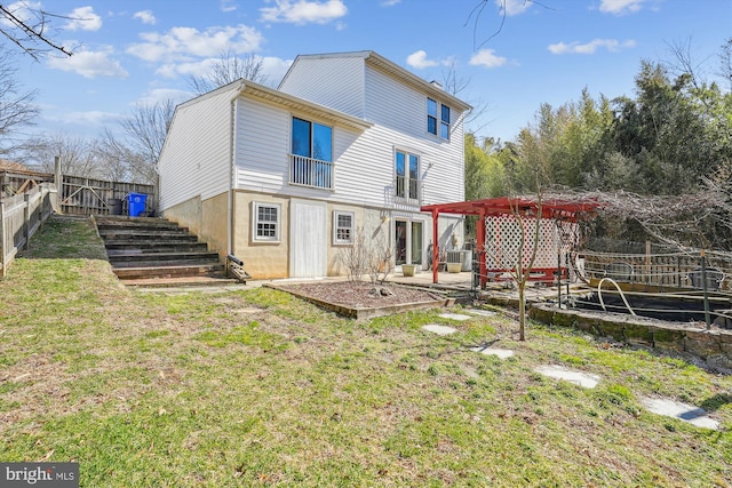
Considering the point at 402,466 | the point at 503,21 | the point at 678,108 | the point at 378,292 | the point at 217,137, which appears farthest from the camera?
the point at 678,108

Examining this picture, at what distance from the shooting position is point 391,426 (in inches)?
95.7

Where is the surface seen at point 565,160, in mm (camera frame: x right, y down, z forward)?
(8183, -3423, 14453)

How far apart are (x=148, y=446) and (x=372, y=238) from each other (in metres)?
9.82

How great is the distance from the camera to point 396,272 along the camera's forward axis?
12.0 metres

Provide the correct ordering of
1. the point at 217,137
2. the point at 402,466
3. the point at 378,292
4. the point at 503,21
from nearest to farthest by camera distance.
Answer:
the point at 402,466, the point at 503,21, the point at 378,292, the point at 217,137

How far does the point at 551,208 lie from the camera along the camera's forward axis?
8969mm

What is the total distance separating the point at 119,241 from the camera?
9.16 meters

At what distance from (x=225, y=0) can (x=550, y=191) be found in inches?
336

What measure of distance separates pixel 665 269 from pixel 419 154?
8.31 metres

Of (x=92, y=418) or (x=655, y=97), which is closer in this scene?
(x=92, y=418)

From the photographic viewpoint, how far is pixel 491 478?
6.33ft

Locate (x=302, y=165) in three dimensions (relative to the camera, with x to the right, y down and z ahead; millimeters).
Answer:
(-1787, -2221, 9922)

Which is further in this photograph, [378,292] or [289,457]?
[378,292]

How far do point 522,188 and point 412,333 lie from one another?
536 inches

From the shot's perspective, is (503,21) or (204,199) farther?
(204,199)

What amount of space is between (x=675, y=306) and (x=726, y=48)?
1024 cm

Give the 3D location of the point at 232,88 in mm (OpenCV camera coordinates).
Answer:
(-3307, -3861, 8750)

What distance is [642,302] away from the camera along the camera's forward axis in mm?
7594

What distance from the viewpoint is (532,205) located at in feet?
27.4

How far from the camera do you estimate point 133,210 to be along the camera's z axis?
47.9 ft

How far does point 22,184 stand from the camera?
514 inches

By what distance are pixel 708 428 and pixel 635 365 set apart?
1.41 m
